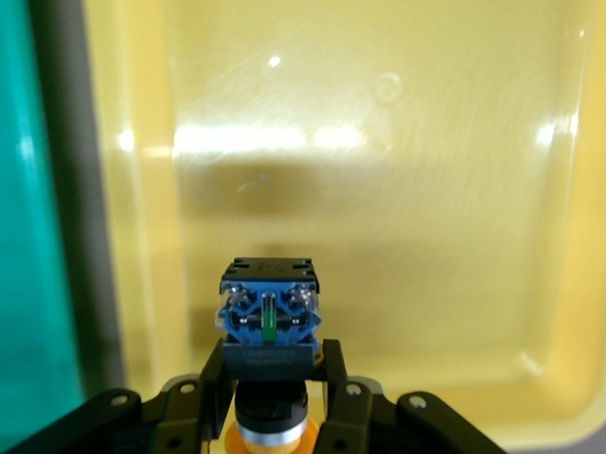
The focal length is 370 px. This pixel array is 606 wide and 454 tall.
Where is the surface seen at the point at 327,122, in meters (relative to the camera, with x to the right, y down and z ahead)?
(0.011, -0.054, 0.188)

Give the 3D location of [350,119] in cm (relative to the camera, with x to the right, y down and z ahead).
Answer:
(2.3, -5.6, 18.9)

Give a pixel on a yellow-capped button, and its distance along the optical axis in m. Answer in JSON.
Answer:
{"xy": [273, 439], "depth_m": 0.134}

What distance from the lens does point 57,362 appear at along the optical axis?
0.181m

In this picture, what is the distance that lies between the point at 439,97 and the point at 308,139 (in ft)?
0.239

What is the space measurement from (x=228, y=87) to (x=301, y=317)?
119 millimetres

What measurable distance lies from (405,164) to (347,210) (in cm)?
3.9

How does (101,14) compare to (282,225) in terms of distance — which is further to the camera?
(282,225)

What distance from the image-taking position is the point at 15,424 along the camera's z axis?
0.650ft

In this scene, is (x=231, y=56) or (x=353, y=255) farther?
(x=353, y=255)

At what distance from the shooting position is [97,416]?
101mm

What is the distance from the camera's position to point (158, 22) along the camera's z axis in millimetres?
168

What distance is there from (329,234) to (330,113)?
6.3 centimetres

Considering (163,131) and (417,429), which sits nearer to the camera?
(417,429)

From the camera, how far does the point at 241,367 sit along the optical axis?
13.1cm

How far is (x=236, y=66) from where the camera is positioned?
17.9 cm

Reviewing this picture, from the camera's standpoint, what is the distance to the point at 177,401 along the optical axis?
110 millimetres

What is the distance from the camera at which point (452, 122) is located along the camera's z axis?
0.194 m
